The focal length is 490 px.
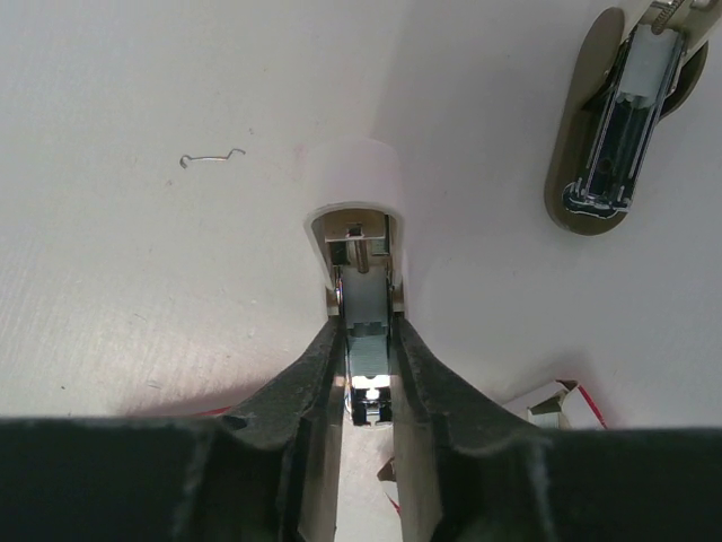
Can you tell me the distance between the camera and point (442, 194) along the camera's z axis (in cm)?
16.4

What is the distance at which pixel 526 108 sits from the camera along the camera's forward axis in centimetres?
15.9

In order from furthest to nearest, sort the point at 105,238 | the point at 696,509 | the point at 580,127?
1. the point at 105,238
2. the point at 580,127
3. the point at 696,509

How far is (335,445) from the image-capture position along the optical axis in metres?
0.107

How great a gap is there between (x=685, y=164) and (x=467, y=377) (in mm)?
105

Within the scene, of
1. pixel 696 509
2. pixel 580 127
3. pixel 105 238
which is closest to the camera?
pixel 696 509

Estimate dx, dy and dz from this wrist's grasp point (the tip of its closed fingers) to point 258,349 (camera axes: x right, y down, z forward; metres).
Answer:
(-0.039, 0.011, 0.026)

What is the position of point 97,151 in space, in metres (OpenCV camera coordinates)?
(-0.088, -0.040, 0.164)

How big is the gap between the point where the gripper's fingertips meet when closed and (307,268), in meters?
0.034

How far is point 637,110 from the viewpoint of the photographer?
0.139 metres

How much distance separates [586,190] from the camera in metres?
0.149

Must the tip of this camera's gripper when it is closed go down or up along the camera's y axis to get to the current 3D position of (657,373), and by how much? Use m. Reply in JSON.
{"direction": "down", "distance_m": 0.020}

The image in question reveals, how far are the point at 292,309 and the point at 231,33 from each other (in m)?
0.093

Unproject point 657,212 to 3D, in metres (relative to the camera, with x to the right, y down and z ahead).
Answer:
(0.102, -0.020, 0.164)

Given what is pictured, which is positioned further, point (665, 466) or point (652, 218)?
point (652, 218)

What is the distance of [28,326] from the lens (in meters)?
0.176

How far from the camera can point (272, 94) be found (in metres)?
0.160

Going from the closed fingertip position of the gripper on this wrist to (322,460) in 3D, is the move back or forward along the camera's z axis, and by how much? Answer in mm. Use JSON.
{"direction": "back", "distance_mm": 70}

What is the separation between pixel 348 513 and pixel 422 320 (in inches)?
3.13

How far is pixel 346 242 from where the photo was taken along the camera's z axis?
0.460 ft

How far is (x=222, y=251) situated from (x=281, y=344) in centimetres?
3.9

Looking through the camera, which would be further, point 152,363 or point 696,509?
point 152,363

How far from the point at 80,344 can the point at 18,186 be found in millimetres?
58

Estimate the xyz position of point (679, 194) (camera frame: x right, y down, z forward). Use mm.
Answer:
(110, -26, 163)

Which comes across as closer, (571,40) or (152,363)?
(571,40)

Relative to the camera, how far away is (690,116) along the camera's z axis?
0.158 meters

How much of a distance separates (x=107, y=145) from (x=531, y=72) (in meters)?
0.143
